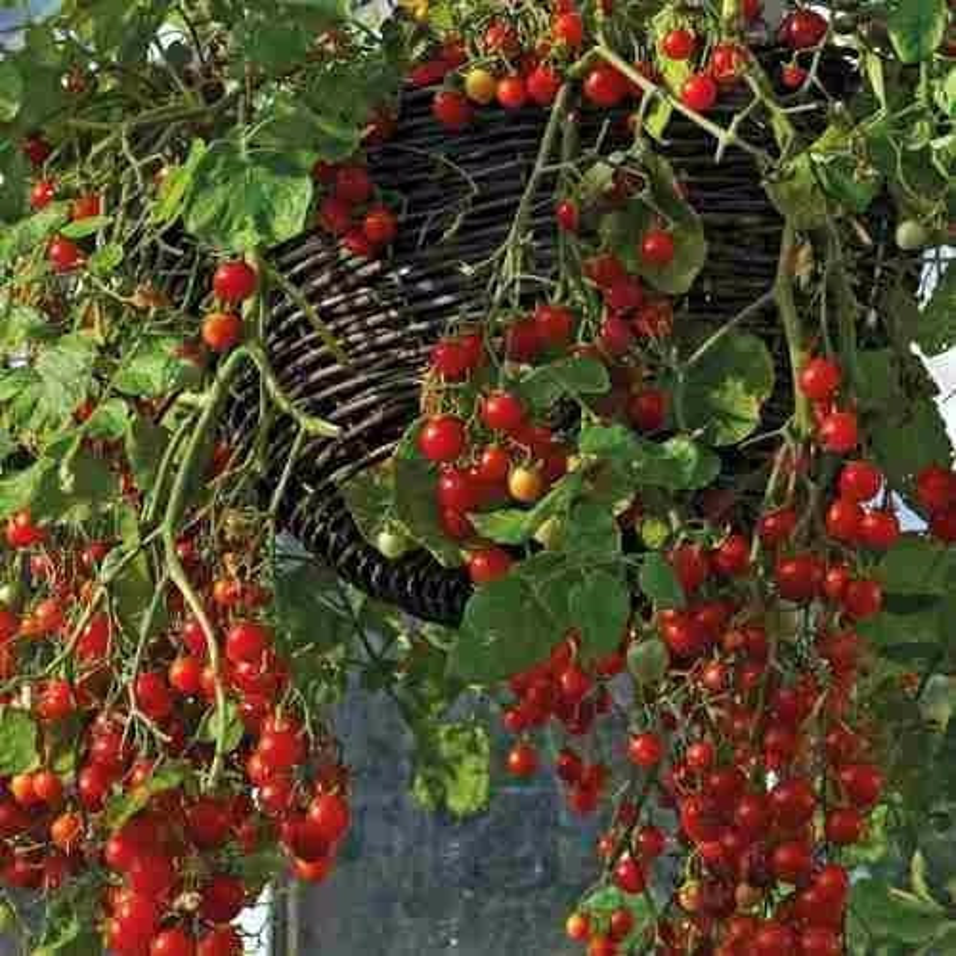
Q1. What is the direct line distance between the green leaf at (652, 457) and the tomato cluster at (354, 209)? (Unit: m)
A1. 0.227 metres

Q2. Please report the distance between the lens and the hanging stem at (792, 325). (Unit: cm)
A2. 146.4 centimetres

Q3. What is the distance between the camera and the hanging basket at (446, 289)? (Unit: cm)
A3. 151.8 centimetres

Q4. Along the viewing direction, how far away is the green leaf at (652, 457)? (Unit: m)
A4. 1.384 metres

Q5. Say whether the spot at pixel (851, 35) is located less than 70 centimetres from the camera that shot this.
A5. No

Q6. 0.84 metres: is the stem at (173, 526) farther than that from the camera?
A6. Yes

